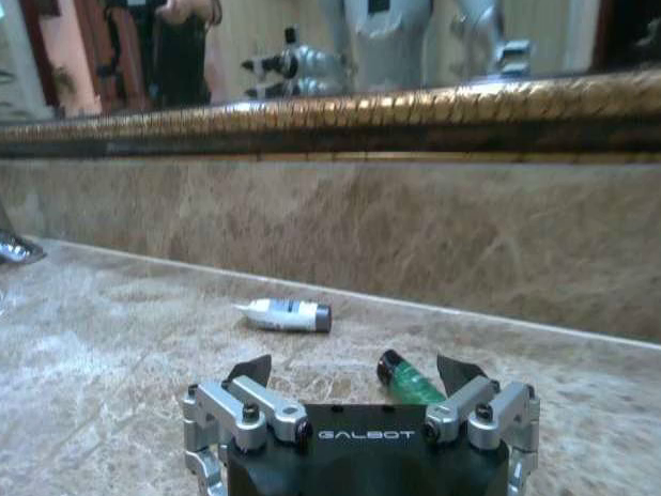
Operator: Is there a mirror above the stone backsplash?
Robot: Yes, a mirror is mounted above the backsplash.
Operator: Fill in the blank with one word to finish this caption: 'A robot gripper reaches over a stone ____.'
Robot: Countertop
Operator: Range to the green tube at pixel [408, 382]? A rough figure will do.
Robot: 273 mm.
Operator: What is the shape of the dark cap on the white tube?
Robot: Short and cylindrical
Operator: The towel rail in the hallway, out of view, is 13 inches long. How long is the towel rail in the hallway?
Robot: 13 inches
